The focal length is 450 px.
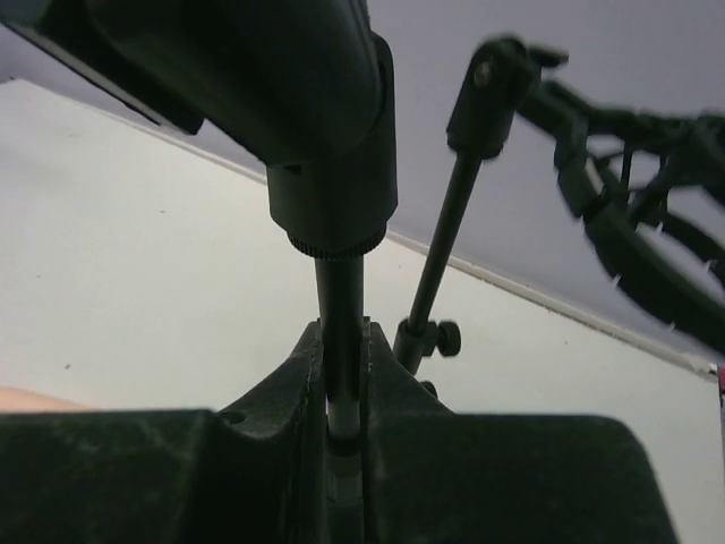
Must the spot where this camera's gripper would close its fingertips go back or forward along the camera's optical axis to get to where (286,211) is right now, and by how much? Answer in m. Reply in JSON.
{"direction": "back", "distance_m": 0.060}

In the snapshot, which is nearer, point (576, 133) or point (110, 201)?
point (576, 133)

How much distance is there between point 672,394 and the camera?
0.444 meters

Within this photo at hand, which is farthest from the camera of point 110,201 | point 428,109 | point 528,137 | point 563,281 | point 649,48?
point 110,201

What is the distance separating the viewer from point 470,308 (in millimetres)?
496

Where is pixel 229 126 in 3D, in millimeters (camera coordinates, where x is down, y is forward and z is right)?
(-20, 59, -18)

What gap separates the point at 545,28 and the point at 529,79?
11.75 inches

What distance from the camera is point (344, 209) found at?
0.286ft

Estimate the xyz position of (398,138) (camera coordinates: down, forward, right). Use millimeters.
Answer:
(-155, 508, 37)

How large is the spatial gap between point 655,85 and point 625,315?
0.252 metres

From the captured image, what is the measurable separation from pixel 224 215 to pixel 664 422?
1.739ft

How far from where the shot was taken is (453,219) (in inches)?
7.57

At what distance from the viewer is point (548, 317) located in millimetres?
500

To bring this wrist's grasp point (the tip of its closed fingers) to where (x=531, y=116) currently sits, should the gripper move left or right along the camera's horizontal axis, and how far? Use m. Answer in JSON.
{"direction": "right", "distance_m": 0.060}

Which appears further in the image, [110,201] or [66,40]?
[110,201]

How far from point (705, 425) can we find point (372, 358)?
0.471 metres

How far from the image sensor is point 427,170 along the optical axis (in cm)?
51.6

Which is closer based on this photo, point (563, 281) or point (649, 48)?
point (649, 48)

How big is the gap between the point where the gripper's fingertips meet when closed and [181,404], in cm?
28.8

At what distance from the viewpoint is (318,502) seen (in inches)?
3.61

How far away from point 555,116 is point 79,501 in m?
0.149

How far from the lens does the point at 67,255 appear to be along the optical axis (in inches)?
18.95

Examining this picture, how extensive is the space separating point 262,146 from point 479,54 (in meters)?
0.110

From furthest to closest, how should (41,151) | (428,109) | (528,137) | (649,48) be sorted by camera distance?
1. (41,151)
2. (428,109)
3. (528,137)
4. (649,48)

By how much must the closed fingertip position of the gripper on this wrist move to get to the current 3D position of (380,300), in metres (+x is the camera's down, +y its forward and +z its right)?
(0.009, 0.340, 0.022)

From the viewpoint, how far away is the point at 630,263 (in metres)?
0.106

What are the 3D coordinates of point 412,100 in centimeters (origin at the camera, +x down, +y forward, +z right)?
(-18.6, 47.3, 5.0)
